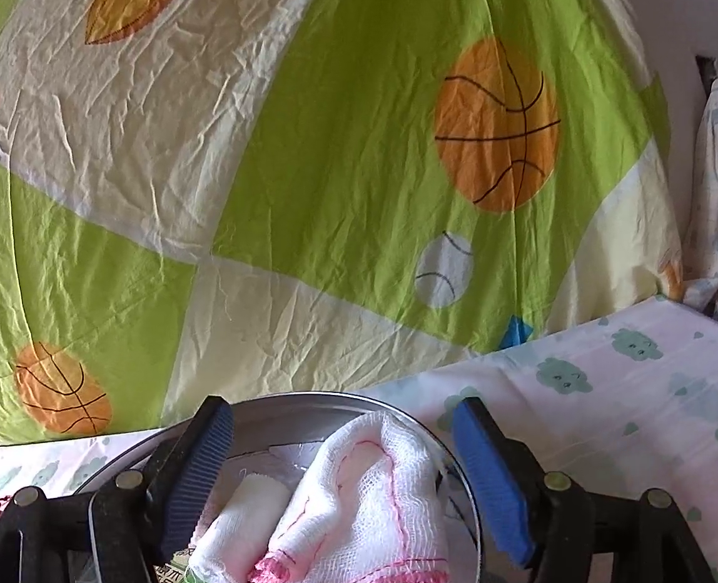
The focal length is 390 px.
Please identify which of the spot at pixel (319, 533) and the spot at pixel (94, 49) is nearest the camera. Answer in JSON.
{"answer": "spot at pixel (319, 533)"}

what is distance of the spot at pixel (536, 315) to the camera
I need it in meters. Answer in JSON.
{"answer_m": 0.371}

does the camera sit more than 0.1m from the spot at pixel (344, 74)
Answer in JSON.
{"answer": true}

